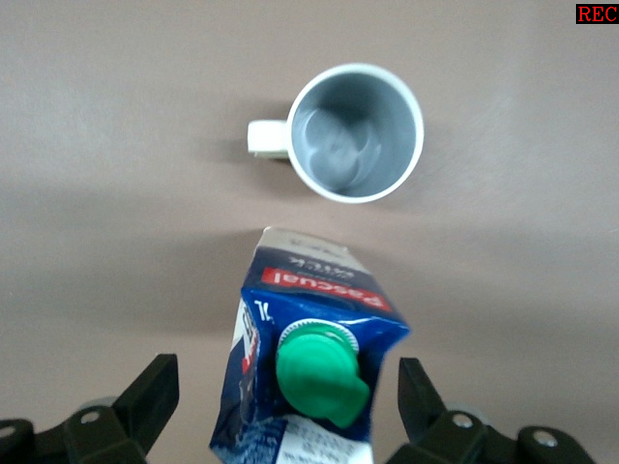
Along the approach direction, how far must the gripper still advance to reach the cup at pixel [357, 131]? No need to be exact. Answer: 16 centimeters
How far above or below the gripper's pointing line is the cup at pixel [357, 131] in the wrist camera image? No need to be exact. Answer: Up 14 centimeters
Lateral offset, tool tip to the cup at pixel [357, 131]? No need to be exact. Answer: Right 5 centimeters
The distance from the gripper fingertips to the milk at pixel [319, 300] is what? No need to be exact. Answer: 4 centimeters
